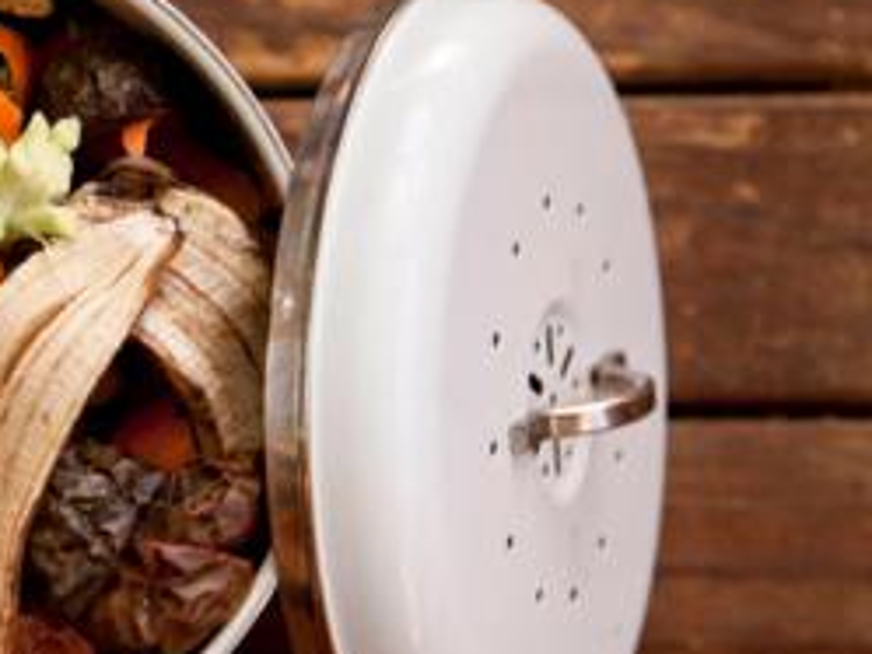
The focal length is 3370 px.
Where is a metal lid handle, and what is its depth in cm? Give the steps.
Location: (590, 410)
Endpoints: (513, 445), (653, 379)
Span in pixels = sqrt((653 - 513)^2 + (445 - 379)^2) = 155 px
Real span ≈ 4.1 cm
Distance from the camera = focal length * real span / span in pixels = 3370 * 4.1 / 155 = 89.1 cm
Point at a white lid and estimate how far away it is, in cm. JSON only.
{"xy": [457, 400], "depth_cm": 88.7}
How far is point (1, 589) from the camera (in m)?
0.933
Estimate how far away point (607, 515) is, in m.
0.982
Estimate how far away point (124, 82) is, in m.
0.952
